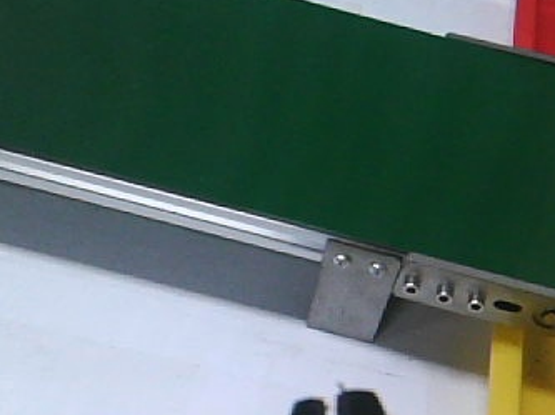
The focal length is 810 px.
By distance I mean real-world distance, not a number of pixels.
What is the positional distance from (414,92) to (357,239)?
99mm

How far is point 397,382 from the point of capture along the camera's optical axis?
0.382 m

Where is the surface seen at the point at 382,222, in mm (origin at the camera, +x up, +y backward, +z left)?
(-6, -351, -45)

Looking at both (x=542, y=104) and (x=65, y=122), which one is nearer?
(x=65, y=122)

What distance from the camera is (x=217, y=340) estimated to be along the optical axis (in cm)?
38.8

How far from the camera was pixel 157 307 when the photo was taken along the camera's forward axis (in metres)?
0.398

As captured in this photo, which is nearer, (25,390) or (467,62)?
(25,390)

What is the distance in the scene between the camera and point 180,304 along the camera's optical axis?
1.313ft

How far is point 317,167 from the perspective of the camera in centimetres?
36.7

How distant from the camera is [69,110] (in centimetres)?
37.5

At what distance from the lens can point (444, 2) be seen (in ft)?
1.872

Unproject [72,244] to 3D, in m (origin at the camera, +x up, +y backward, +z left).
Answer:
(-0.019, -0.417, 0.102)

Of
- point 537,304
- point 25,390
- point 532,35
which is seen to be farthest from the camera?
point 532,35

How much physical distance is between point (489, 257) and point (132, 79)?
0.184 meters

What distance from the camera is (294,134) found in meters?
0.379

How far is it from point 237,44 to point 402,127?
9.4 centimetres

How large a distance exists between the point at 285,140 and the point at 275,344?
9.7 centimetres

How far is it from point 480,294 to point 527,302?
2.0 cm

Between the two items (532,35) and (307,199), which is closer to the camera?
(307,199)

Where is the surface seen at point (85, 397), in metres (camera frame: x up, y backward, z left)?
(-0.084, -0.365, 0.084)

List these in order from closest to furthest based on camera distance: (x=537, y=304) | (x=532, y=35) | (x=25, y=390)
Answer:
(x=537, y=304)
(x=25, y=390)
(x=532, y=35)

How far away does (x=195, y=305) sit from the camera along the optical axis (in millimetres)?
400

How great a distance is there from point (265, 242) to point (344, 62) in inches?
4.40
